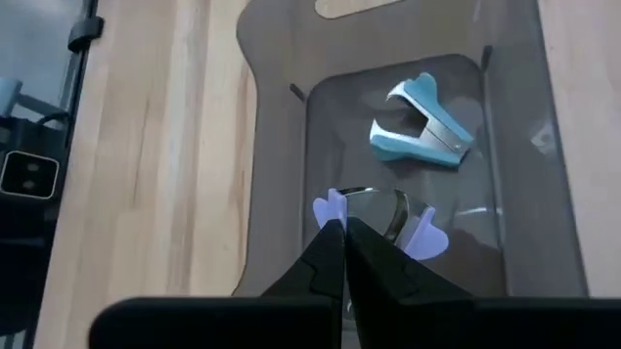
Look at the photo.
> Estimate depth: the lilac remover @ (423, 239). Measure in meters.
0.118 meters.
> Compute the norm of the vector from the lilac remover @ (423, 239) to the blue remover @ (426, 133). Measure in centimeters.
8.4 centimeters.
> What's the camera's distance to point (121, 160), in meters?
0.310 meters.
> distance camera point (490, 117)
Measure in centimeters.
18.8 centimeters.
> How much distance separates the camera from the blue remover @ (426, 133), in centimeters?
18.2 centimeters.
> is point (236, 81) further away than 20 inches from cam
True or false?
False.
